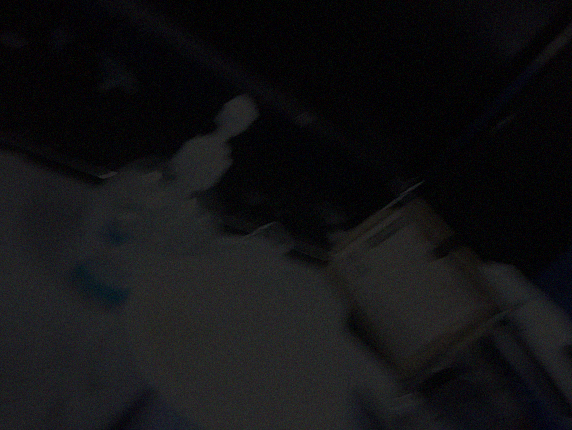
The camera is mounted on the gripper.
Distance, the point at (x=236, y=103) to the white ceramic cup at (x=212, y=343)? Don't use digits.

Fifteen centimetres.

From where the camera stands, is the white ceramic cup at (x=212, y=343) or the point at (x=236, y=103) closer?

The white ceramic cup at (x=212, y=343).

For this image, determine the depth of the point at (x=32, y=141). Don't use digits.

Thirty-six centimetres.

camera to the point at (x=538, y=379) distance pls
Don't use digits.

Sixty-one centimetres.

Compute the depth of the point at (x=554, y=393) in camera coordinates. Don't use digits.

Fifty-nine centimetres.

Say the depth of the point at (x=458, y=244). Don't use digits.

Fifty-four centimetres.

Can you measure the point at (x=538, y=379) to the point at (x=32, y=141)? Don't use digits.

Sixty-nine centimetres.

